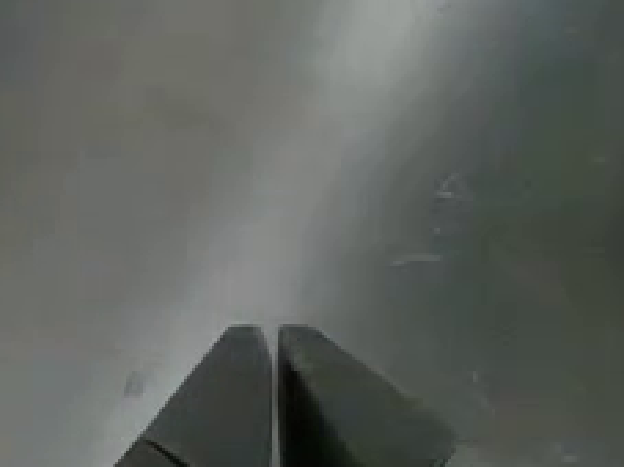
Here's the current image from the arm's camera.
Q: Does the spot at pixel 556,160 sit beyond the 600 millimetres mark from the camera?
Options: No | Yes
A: No
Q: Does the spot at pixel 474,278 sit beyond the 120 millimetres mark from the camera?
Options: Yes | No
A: Yes
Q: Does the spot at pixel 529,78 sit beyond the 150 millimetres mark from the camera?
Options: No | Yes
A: Yes
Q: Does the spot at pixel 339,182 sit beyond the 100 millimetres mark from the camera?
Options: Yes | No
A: Yes
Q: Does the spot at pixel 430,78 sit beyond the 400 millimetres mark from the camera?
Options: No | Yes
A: No
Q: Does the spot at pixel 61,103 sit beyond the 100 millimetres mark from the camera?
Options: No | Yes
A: Yes
